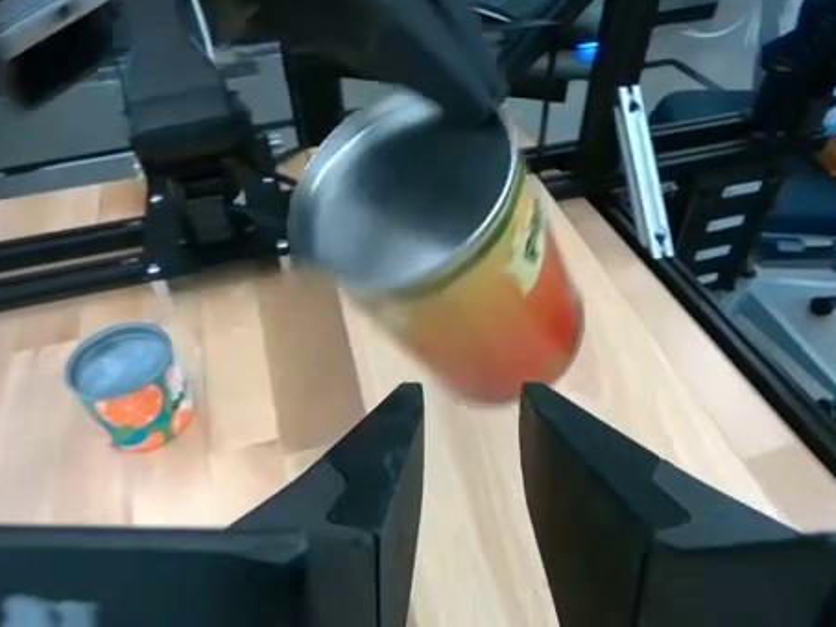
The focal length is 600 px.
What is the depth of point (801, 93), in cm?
60.2
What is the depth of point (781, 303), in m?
1.619
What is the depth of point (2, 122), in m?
2.410
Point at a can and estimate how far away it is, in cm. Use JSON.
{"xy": [418, 220], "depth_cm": 15.8}
